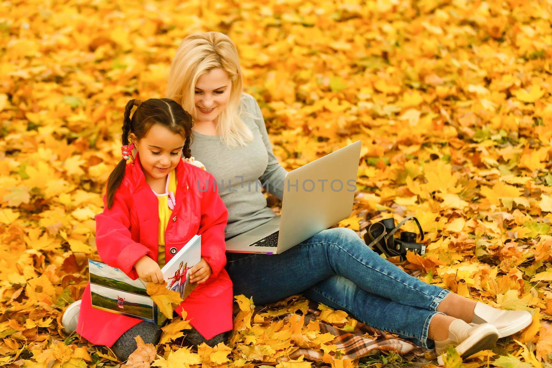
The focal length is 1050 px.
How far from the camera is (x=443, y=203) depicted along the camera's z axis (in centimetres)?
587

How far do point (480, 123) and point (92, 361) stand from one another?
13.5 ft

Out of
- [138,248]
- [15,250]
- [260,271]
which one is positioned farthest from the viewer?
[15,250]

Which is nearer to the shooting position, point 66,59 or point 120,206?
point 120,206

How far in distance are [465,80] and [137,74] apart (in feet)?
9.64

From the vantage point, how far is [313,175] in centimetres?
416

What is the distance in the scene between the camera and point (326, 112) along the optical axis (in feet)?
27.2

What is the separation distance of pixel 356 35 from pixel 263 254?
5.92m

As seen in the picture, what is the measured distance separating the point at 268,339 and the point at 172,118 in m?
1.00

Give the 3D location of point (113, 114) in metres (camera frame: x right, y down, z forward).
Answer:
(-1.29, -0.56, 8.33)

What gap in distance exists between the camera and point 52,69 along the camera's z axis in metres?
9.30

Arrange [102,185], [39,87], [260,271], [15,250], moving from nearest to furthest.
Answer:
[260,271], [15,250], [102,185], [39,87]

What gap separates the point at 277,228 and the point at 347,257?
1.87 feet

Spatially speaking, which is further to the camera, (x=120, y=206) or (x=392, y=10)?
(x=392, y=10)

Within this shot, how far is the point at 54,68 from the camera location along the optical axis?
9.28m

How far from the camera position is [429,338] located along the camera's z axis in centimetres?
405

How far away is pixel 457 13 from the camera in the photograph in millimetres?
10758

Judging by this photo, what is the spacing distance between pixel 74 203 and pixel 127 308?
2420mm

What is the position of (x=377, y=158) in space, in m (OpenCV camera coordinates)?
(0.69, -0.18, 7.08)

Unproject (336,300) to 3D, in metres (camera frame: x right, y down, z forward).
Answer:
(0.27, 0.52, 4.69)

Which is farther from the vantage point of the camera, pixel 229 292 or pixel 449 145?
pixel 449 145

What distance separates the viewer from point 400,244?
17.0ft

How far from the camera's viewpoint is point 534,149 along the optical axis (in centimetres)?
681
